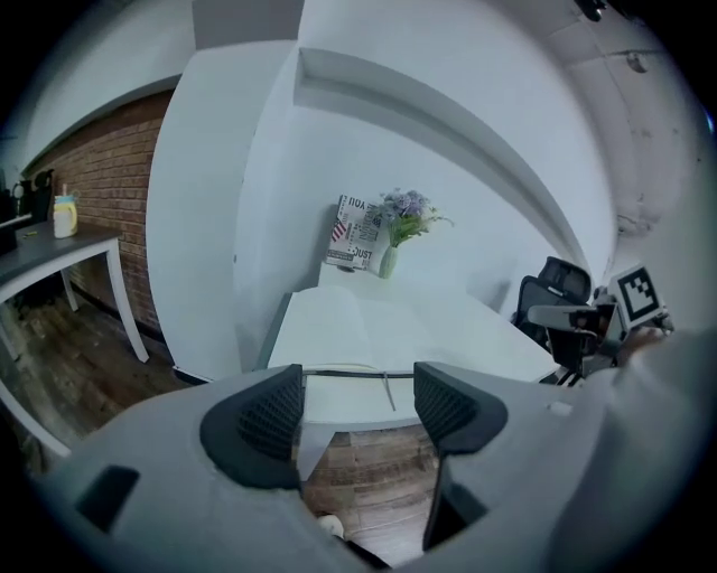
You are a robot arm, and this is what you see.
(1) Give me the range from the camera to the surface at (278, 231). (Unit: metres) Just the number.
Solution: 0.605
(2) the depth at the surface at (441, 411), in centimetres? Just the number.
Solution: 6.1
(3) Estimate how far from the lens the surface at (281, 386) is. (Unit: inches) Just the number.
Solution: 2.6
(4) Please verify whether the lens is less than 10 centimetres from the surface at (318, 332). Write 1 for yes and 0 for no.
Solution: 0
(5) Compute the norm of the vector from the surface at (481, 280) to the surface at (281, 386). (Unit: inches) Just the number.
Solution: 42.9
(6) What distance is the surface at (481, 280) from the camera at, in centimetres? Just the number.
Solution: 86.2
